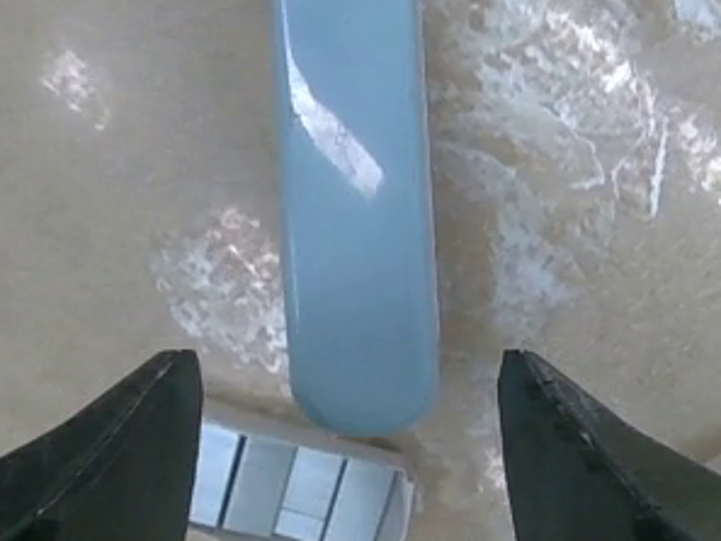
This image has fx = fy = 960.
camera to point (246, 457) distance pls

about 229 millimeters

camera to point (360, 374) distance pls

about 183 millimeters

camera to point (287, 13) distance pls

about 176 millimeters

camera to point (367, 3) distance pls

about 176 millimeters

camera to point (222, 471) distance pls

about 230 millimeters

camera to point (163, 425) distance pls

about 122 millimeters

